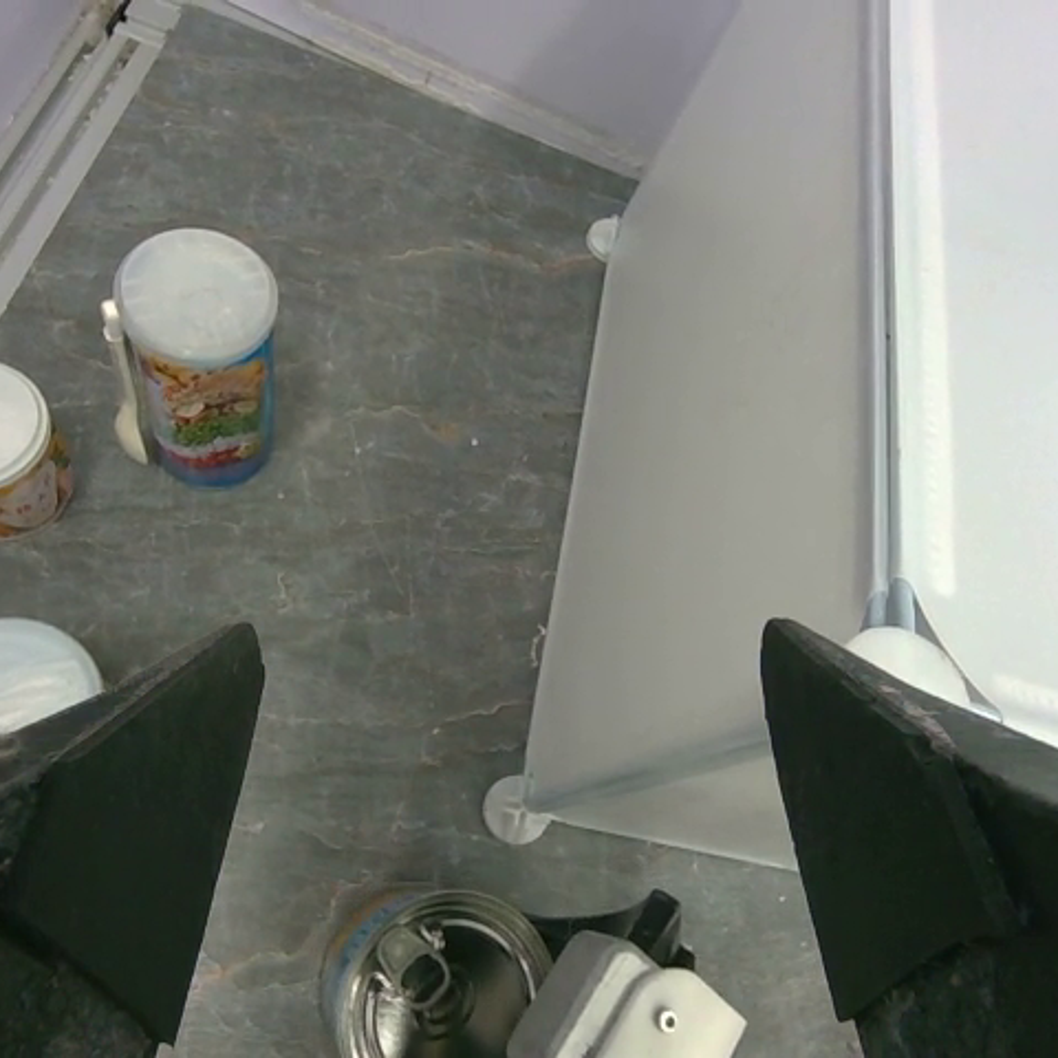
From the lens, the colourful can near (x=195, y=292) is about 365 mm away.
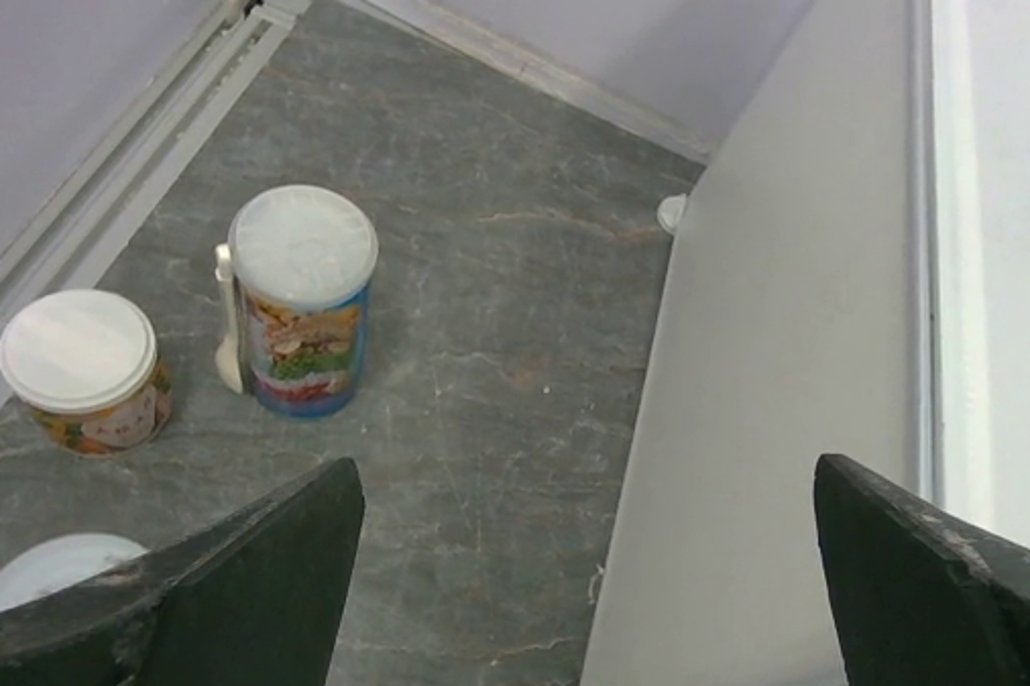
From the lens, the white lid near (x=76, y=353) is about 382 mm away.
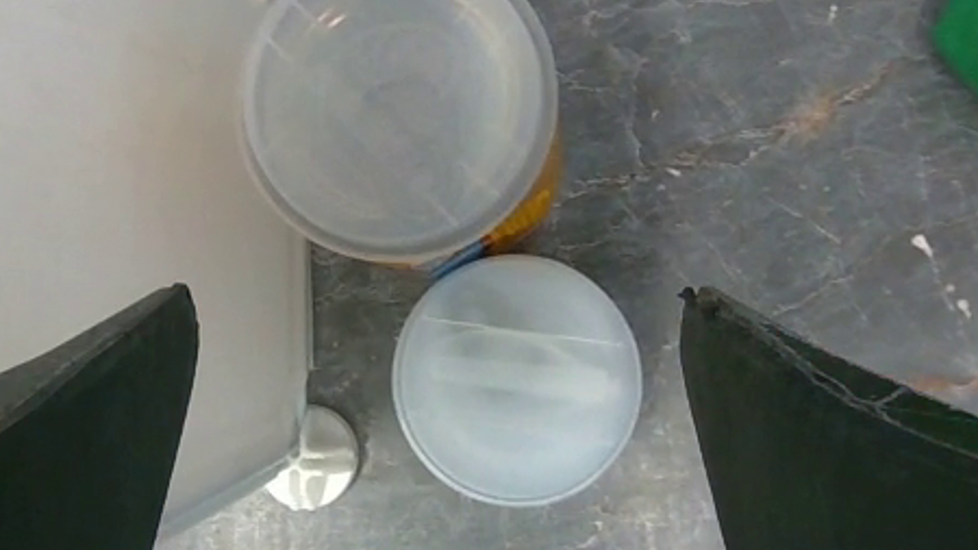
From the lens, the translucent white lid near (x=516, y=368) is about 231 mm away.
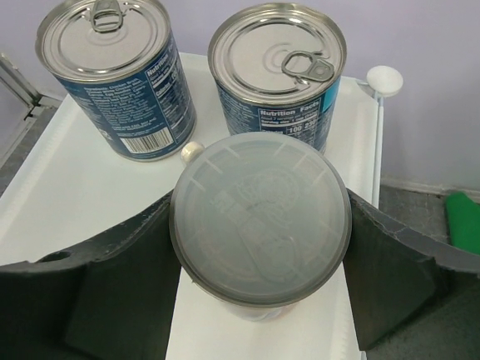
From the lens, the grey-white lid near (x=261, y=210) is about 110 mm away.
